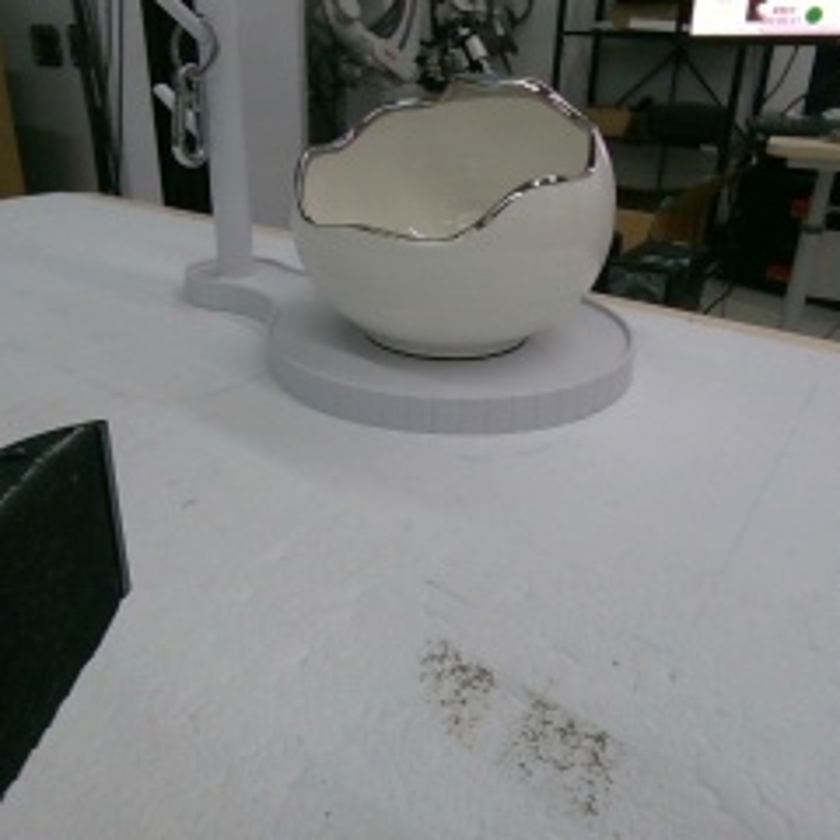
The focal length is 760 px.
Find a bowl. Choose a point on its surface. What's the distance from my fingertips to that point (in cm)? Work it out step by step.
Where the fingertips would meet: at (461, 463), depth: about 11.2 cm
Bowl: at (491, 141), depth: about 34.2 cm
Ahead = object depth - fingertip depth = 34.2 - 11.2 = 23.0 cm
Right of the fingertips: about 3.2 cm
Down from the fingertips: about -13.1 cm
Total distance = sqrt(ahead^2 + right^2 + down^2) = sqrt(23.0^2 + 3.2^2 + (-13.1)^2) = 26.7 cm
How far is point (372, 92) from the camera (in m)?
3.071
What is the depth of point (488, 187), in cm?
35.6
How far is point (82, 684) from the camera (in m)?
0.175
